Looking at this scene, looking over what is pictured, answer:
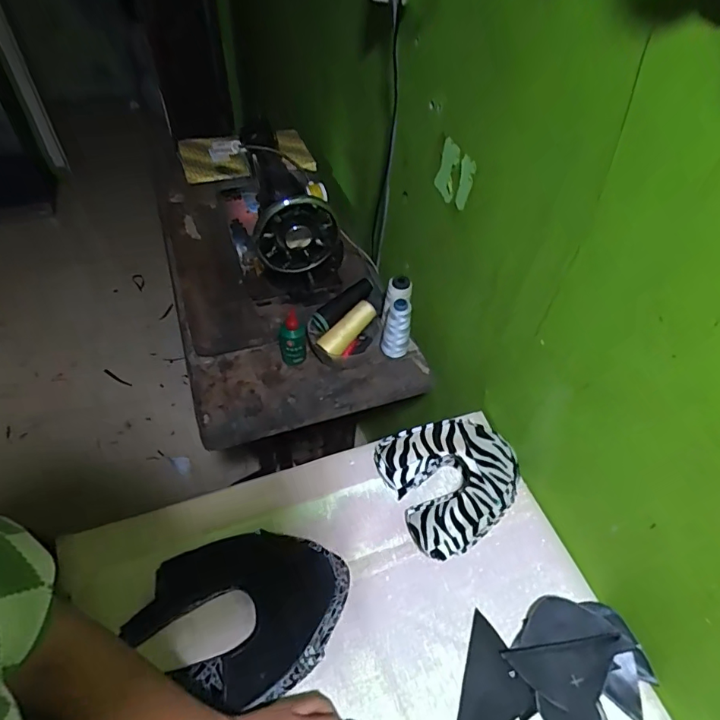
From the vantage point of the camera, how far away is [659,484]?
0.477 metres

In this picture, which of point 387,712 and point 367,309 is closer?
point 387,712

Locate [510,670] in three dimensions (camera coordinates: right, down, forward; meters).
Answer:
(0.171, 0.351, 0.552)

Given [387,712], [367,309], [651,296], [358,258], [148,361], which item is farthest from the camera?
[148,361]

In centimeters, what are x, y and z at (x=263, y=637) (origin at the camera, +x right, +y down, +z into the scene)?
(-11.0, 31.7, 55.6)

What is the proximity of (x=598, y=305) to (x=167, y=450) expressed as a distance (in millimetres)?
1447

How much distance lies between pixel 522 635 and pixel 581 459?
218 millimetres

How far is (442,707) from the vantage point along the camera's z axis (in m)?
0.531

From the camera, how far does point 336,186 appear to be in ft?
3.880

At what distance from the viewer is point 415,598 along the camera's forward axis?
1.985 ft

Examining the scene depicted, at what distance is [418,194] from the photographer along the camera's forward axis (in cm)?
88.2

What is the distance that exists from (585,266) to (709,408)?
0.187 metres

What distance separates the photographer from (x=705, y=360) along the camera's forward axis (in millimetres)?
402

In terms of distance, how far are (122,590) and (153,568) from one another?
4.5cm

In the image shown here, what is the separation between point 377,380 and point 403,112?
0.451m

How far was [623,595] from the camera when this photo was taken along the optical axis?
57.0 centimetres

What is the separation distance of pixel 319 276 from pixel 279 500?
40.8 cm

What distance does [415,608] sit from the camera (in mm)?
598

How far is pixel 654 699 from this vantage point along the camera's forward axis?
0.535 metres

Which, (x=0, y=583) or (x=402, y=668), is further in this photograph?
(x=402, y=668)

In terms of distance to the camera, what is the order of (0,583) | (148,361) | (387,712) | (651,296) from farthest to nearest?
1. (148,361)
2. (387,712)
3. (651,296)
4. (0,583)

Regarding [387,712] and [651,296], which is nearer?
[651,296]

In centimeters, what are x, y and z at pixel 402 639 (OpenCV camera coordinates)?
(5.0, 33.0, 57.6)
